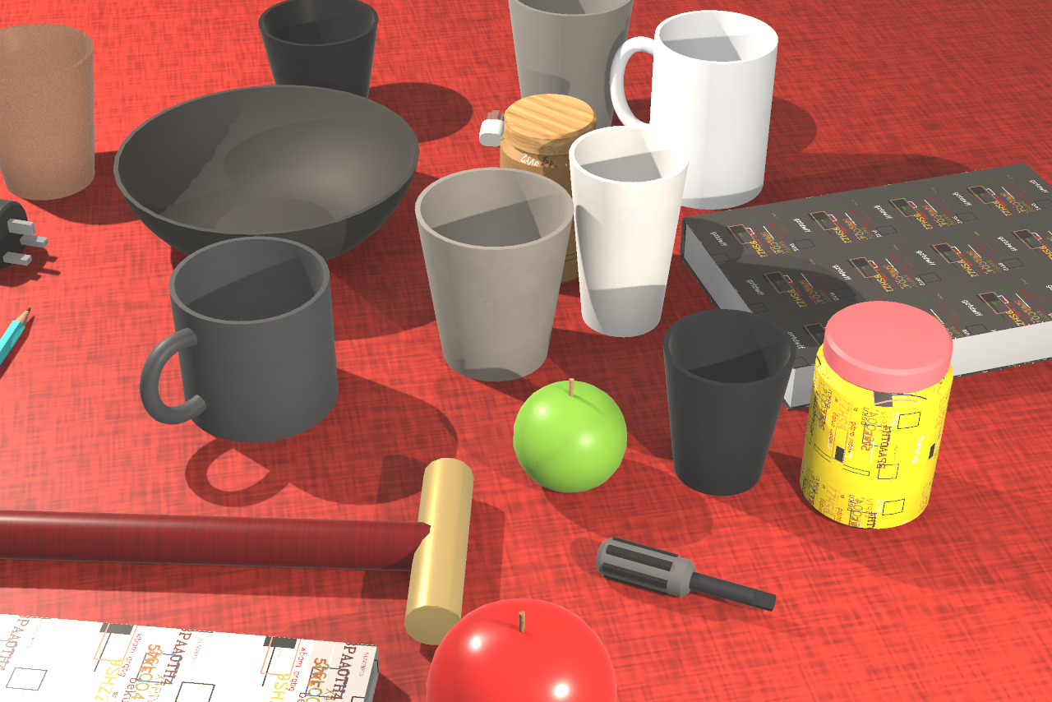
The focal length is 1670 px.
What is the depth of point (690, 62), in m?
1.082
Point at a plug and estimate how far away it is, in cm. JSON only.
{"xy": [492, 129], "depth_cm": 120.8}
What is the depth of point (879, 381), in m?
0.819
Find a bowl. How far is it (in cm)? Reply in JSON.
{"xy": [268, 168], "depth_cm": 115.5}
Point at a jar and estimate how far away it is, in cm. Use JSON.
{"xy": [876, 414], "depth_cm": 82.8}
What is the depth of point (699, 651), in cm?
80.8
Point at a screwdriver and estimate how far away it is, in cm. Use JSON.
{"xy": [669, 574], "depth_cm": 82.7}
